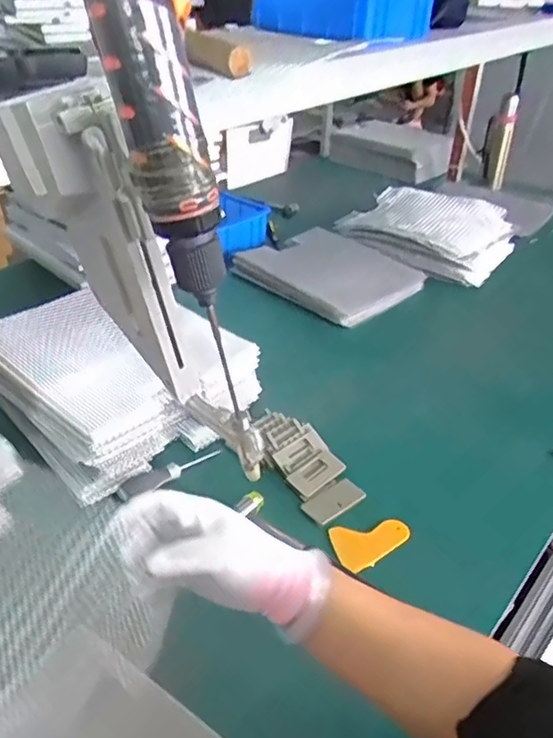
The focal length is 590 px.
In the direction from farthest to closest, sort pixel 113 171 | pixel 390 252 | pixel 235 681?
pixel 390 252 > pixel 235 681 > pixel 113 171

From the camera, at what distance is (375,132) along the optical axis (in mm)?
1905

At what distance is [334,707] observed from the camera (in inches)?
18.68

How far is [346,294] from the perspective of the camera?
4.411 ft

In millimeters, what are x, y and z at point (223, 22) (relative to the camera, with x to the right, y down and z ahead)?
(-143, -925, 1719)

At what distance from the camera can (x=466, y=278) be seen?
4.296 feet

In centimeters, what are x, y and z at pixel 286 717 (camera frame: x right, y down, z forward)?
(0.9, 30.2, 48.0)

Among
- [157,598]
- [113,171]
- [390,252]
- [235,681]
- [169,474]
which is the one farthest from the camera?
[390,252]

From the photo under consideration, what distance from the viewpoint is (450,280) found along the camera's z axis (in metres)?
1.318

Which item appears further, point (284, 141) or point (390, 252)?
point (284, 141)

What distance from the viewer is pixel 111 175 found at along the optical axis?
311mm

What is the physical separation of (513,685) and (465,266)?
102.1 cm

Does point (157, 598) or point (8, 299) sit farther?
point (8, 299)

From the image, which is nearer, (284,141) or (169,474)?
(169,474)

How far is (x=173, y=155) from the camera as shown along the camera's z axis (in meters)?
0.276

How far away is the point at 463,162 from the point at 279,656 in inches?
68.55

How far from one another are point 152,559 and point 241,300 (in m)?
0.952

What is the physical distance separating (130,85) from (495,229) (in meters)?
1.247

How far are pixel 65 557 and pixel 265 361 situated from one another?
721 millimetres

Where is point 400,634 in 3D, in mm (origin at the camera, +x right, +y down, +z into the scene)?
(98, 207, 442)

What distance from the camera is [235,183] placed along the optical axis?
1906mm

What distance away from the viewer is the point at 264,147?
1.848 m

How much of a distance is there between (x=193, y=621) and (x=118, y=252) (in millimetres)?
328
